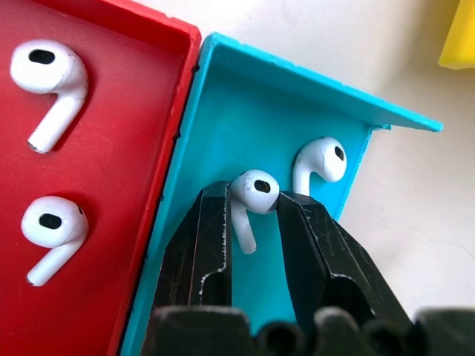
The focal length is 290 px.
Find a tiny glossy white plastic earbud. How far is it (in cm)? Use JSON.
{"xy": [55, 224], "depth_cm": 8.5}
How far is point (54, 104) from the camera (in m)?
0.09
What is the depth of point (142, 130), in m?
0.10
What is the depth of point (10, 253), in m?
0.09
